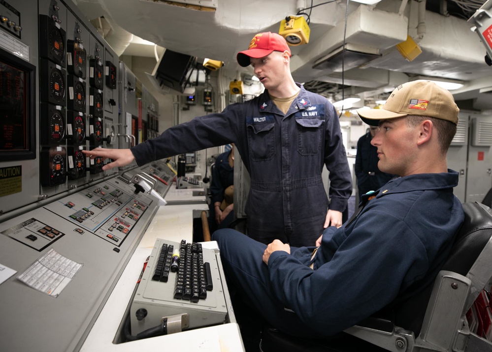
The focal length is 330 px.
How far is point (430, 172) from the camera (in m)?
0.949
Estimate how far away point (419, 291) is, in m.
0.890
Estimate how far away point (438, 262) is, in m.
0.876
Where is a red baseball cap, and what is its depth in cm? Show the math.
Pixel: (262, 47)
Endpoints: (236, 58), (284, 38)
Size in pixels = √((284 - 236)² + (58 - 38)²) = 52 px
Real size ≈ 23.2 cm
Depth = focal length × real size / size in pixels = 330 × 23.2 / 52 = 147.2 cm
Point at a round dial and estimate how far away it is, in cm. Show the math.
Pixel: (56, 44)
Endpoints: (53, 26), (59, 62)
Size in pixels = √((59 - 53)² + (62 - 26)²) = 36 px
Real size ≈ 12.5 cm
Depth = focal length × real size / size in pixels = 330 × 12.5 / 36 = 114.6 cm
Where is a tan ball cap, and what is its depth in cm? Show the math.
Pixel: (414, 104)
Endpoints: (357, 111), (453, 99)
Size in pixels = √((453 - 357)² + (111 - 99)²) = 97 px
Real size ≈ 27.6 cm
Depth = focal length × real size / size in pixels = 330 × 27.6 / 97 = 93.9 cm
